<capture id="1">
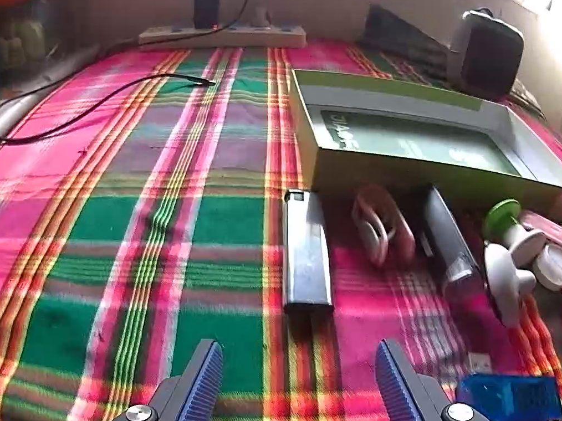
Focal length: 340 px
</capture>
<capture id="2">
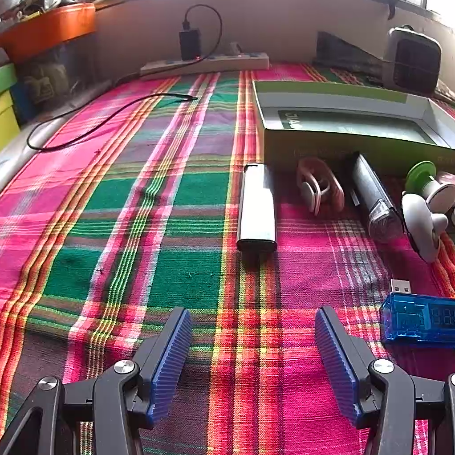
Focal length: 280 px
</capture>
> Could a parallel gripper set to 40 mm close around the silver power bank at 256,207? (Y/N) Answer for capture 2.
Y
